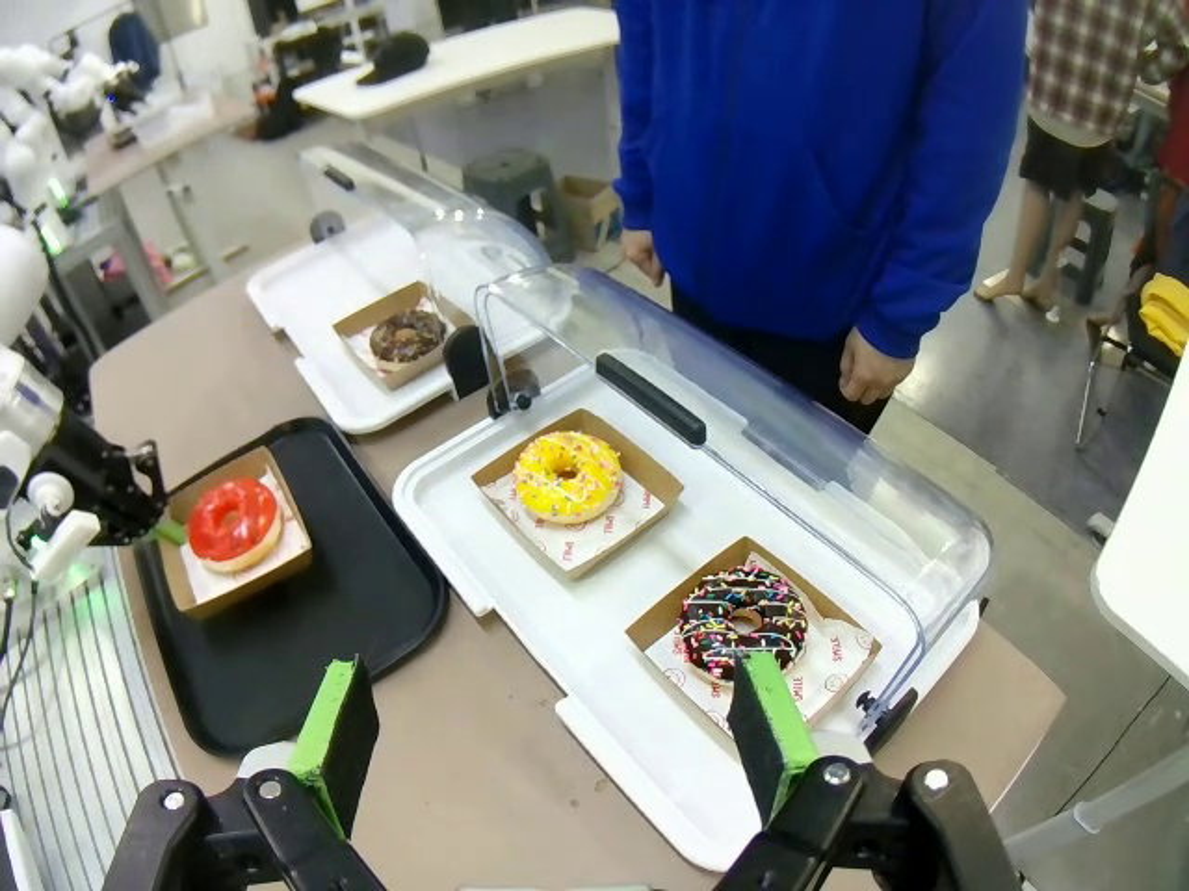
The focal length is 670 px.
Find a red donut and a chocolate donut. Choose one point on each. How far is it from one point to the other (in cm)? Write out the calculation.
Red donut: pixel (233, 524), depth ≈ 53.4 cm
Chocolate donut: pixel (415, 333), depth ≈ 75.8 cm
Offset in the image plane ≈ 23.2 cm
Depth offset = 75.8 − 53.4 = 22.4 cm
Distance = √(offset in the image plane² + depth offset²) = √(23.2² + 22.4²) = 32.2 cm
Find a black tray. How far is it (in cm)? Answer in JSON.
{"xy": [246, 669], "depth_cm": 51.2}
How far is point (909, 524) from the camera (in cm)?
42.3
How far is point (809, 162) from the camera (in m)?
0.550
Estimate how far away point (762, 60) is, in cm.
51.0
